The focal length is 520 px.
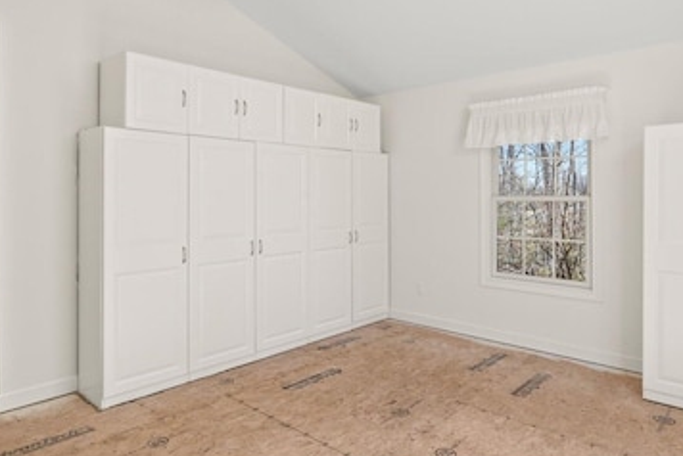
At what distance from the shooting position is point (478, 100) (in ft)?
16.0

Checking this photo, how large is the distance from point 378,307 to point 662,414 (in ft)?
8.86

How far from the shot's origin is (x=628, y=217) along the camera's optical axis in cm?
409

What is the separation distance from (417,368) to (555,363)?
1141 millimetres

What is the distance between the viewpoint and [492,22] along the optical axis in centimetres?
401

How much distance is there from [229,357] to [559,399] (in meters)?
2.36

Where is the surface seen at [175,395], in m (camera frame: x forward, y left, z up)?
(3.52, 1.13, -1.13)

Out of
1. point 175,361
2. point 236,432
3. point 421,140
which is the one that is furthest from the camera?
point 421,140

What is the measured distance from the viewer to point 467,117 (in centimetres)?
496

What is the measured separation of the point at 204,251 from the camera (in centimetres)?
381

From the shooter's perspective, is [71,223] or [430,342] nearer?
[71,223]

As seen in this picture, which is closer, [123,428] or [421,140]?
[123,428]

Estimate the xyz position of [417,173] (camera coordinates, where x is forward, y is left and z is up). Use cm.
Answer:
(537, -76, 56)

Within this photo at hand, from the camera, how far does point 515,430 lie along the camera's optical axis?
3132 millimetres

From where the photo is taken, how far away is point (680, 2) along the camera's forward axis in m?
3.45

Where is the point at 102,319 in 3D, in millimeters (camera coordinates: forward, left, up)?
(3277, 1523, -577)

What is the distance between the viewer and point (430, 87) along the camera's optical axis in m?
5.20

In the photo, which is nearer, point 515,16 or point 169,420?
point 169,420

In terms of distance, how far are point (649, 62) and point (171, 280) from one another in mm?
3827

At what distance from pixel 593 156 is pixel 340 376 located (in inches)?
104

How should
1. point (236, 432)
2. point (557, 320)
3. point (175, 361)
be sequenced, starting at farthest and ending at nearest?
point (557, 320) → point (175, 361) → point (236, 432)

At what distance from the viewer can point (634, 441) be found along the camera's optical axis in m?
3.01

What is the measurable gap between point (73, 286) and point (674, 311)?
3.98 m
